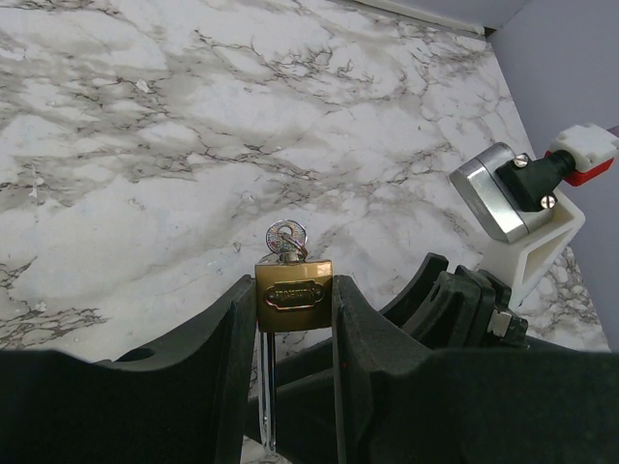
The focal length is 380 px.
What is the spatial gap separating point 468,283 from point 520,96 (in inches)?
22.74

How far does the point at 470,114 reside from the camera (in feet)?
1.642

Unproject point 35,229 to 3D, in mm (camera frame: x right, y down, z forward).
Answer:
(-178, -5, 240)

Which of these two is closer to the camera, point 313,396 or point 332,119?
point 313,396

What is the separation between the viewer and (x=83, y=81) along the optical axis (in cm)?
28.4

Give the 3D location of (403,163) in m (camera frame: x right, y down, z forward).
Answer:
(0.099, -0.080, 0.412)

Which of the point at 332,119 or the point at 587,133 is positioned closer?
the point at 587,133

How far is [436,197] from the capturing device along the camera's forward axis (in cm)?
41.9

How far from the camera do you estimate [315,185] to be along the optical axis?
350mm

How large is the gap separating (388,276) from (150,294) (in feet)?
0.675

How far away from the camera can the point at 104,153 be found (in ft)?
0.901

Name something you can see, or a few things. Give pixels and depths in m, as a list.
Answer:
- small rectangular brass padlock (292, 293): 0.142 m
- silver key (287, 239): 0.146 m

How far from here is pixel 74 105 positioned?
275 millimetres

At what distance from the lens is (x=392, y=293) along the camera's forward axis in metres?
0.351

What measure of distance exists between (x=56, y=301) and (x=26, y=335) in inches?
0.95

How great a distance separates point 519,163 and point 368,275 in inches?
8.04

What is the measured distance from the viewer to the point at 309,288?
0.467 feet
